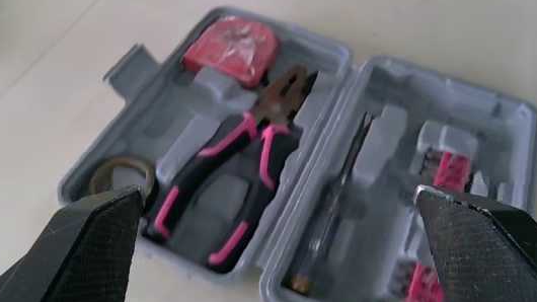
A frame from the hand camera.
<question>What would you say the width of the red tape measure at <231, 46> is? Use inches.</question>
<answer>about 2.3 in</answer>
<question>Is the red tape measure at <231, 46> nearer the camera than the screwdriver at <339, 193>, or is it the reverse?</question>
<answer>the screwdriver</answer>
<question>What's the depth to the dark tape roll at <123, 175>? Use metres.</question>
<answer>about 0.246 m</answer>
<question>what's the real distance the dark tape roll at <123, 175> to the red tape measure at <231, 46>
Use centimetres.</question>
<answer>about 12.2 cm</answer>
